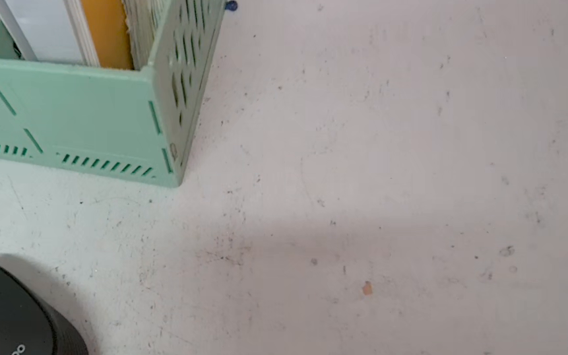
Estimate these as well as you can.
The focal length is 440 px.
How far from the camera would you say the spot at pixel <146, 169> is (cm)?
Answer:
It's roughly 23.7 cm from the lens.
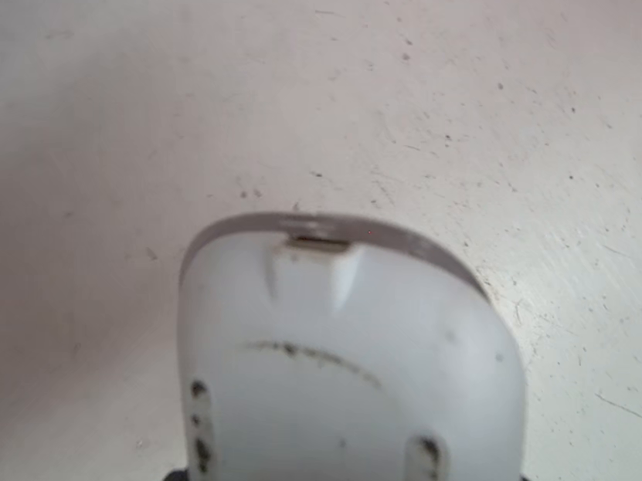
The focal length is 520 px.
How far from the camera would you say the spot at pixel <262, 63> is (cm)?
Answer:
It's roughly 19.7 cm from the lens.
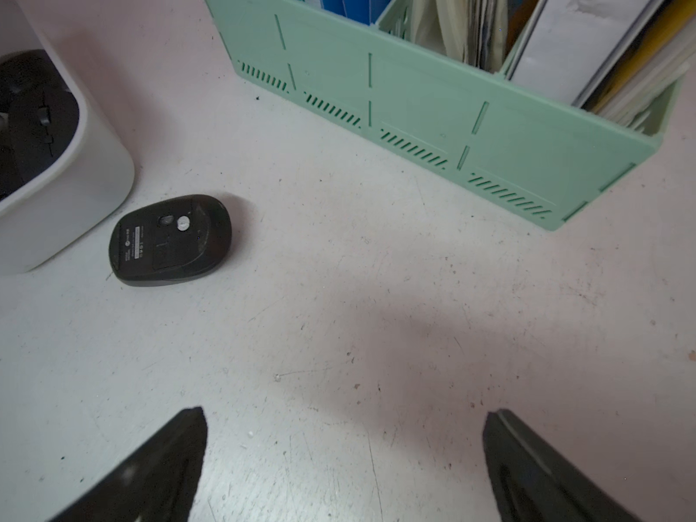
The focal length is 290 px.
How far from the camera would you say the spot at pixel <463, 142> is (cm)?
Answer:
It's roughly 20.4 cm from the lens.
